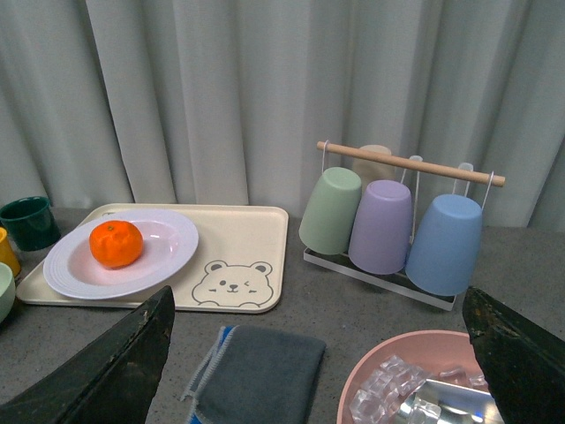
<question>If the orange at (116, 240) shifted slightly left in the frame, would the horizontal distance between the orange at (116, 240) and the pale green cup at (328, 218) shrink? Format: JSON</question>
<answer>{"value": "no"}</answer>
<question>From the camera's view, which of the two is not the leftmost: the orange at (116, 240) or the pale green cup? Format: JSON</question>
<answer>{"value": "the pale green cup"}</answer>
